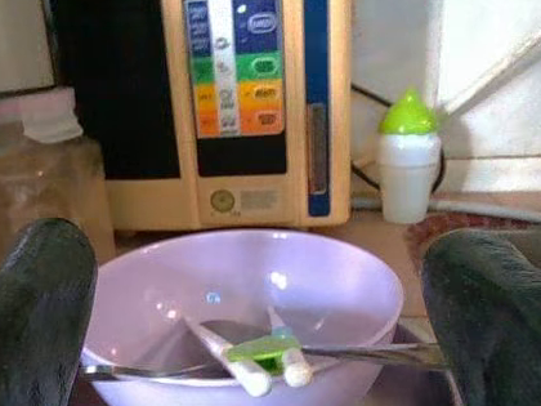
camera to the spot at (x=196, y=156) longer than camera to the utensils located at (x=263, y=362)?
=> Yes.
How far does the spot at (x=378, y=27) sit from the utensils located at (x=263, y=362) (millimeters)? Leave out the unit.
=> 445
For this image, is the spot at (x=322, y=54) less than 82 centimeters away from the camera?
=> Yes.
